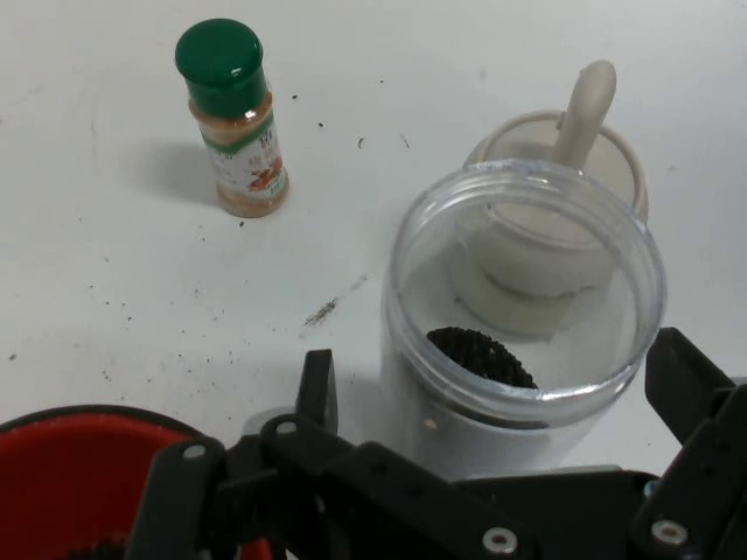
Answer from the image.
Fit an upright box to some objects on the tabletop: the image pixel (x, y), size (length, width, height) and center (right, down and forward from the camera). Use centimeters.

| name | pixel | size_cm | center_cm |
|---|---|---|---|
| spice bottle | [218, 60] | [3.5, 3.4, 10.2] | [-6.5, -7.0, 33.9] |

